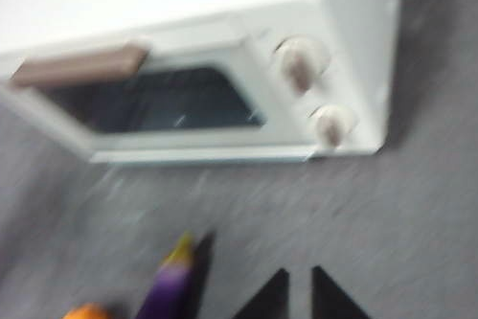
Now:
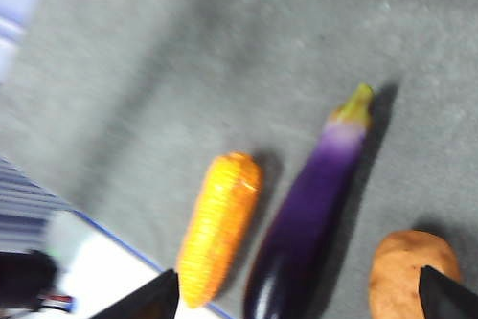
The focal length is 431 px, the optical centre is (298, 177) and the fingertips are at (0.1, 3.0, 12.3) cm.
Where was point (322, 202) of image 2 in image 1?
out of view
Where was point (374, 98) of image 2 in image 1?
[196, 243]
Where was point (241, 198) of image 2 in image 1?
out of view
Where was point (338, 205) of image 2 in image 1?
out of view
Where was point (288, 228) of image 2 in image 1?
out of view
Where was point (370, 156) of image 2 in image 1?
[199, 287]
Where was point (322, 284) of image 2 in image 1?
out of view
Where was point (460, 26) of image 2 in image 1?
[249, 190]
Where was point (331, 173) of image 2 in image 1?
[166, 305]
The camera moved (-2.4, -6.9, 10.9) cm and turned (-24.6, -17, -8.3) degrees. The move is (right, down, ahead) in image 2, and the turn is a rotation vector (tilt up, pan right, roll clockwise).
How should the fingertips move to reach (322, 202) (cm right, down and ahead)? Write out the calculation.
In image 1: out of view, so can't triangulate
Depth by eye ~ 30.9 cm
Right of the camera = (x - centre x) * depth / focal length = (322 - 298) * 30.9 / 431 = 1.7 cm
Down from the camera = (y - centre y) * depth / focal length = (202 - 177) * 30.9 / 431 = 1.8 cm
Offset = (right, down, depth) - fingertips = (1.7, 1.8, 30.9) - (0.1, 3.0, 12.3) = (1.6, -1.2, 18.6) cm
Between the fingers? no
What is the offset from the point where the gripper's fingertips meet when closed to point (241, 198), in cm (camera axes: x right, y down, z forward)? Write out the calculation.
In image 1: out of view, so can't triangulate
Depth by eye ~ 35.3 cm
Right of the camera = (x - centre x) * depth / focal length = (241 - 298) * 35.3 / 431 = -4.7 cm
Down from the camera = (y - centre y) * depth / focal length = (198 - 177) * 35.3 / 431 = 1.7 cm
Offset = (right, down, depth) - fingertips = (-4.7, 1.7, 35.3) - (0.1, 3.0, 12.3) = (-4.8, -1.3, 23.0) cm
Between the fingers? no
